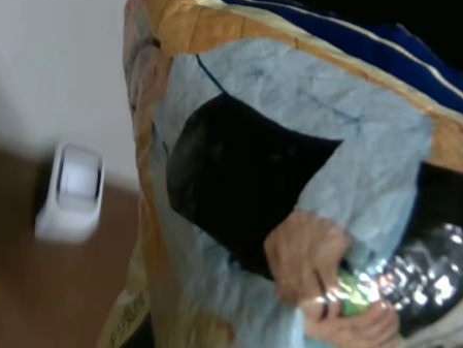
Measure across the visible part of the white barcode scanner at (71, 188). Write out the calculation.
Physical size ~ 15.7 cm
Edges: (64, 241), (77, 146)
Size in pixels = sqrt((77 - 64)**2 + (241 - 146)**2) = 96 px
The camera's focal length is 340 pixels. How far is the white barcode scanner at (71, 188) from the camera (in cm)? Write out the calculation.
Depth = focal length * physical size / size in pixels = 340 * 15.7 / 96 = 55.6 cm
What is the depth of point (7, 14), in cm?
40.1
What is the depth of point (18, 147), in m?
0.569
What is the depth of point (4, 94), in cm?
48.6
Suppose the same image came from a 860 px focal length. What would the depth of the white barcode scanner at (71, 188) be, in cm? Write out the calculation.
Depth = focal length * physical size / size in pixels = 860 * 15.7 / 96 = 140.6 cm
